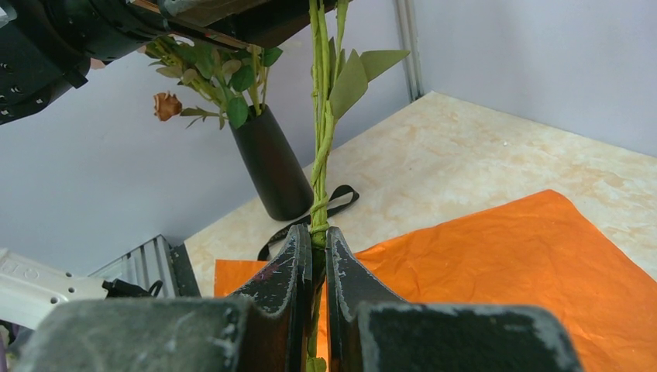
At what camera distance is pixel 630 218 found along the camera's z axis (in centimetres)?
45.3

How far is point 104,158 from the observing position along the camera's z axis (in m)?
0.610

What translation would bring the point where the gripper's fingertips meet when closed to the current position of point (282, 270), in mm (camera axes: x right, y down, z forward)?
(-9, 3, -55)

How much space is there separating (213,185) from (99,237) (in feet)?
0.799

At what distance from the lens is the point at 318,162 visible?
5.47 inches

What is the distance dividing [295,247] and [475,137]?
657 mm

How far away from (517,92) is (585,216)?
0.989 feet

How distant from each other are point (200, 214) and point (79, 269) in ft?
0.841

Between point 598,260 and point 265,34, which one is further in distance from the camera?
point 598,260

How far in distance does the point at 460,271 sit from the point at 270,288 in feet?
1.450

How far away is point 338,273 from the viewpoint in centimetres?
9.1

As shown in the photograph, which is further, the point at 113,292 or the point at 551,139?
the point at 551,139

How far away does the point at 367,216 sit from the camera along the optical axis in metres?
0.601

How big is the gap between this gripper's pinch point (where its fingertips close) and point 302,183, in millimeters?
491

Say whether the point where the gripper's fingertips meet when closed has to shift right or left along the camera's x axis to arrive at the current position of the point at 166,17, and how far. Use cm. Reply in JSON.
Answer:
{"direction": "left", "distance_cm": 7.2}

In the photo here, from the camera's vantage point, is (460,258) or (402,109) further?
(402,109)

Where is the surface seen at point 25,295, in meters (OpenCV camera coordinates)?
(-0.314, 0.111, 0.344)

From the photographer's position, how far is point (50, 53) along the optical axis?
0.210 m

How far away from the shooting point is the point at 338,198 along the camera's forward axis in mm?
654

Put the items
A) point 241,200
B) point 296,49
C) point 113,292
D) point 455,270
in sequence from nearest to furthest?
point 113,292 < point 455,270 < point 296,49 < point 241,200

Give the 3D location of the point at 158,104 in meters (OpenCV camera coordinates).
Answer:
(-0.268, -0.132, 0.525)

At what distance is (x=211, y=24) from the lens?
6.86 inches

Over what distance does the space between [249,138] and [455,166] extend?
0.382m

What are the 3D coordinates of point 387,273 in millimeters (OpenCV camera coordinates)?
(87, 126, 494)

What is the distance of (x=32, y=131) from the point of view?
0.540m

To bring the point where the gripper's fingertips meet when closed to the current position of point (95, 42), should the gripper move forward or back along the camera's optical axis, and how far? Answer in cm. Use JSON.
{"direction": "forward", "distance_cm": 7.1}

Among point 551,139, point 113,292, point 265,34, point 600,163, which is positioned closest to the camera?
point 265,34
